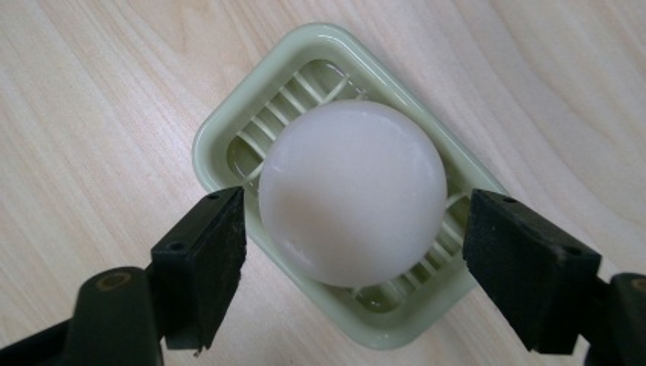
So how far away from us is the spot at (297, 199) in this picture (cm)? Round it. Roughly 11cm.
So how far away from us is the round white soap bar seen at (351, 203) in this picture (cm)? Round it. Roughly 11cm.
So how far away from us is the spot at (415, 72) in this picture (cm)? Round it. Roughly 15cm.
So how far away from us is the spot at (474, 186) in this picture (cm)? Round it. Roughly 13cm.
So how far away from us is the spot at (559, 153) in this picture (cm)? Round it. Roughly 15cm.
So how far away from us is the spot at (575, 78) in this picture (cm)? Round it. Roughly 14cm.
